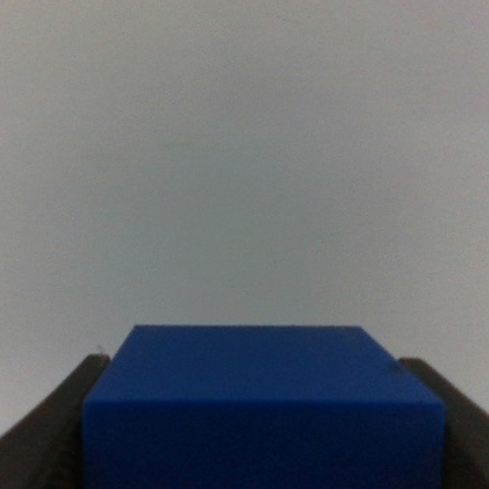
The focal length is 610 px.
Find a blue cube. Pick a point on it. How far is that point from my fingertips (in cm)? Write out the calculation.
Where the fingertips would meet: at (252, 407), depth: about 11.9 cm
Blue cube: at (231, 406), depth: about 10.0 cm
Ahead = object depth - fingertip depth = 10.0 - 11.9 = -1.9 cm
Right of the fingertips: about -0.4 cm
Down from the fingertips: about -0.5 cm
Straight-line distance = sqrt(ahead^2 + right^2 + down^2) = sqrt((-1.9)^2 + (-0.4)^2 + (-0.5)^2) = 2.0 cm
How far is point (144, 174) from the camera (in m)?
0.286
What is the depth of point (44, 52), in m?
0.287
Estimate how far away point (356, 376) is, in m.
0.112
